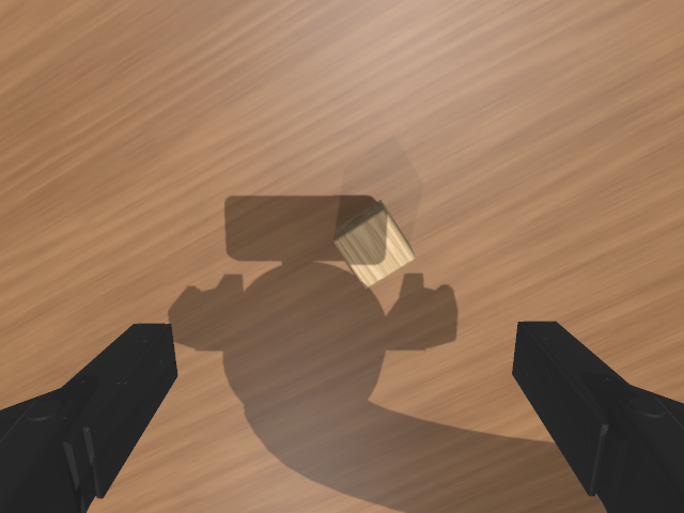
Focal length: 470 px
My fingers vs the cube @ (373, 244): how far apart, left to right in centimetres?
right: 1.3 cm
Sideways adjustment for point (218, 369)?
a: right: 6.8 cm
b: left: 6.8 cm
b: left: 6.8 cm
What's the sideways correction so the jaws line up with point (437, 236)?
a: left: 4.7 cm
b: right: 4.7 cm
b: right: 4.7 cm
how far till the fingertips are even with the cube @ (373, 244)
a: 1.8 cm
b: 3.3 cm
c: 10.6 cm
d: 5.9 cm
c: 10.6 cm
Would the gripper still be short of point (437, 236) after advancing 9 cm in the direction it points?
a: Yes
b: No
a: Yes
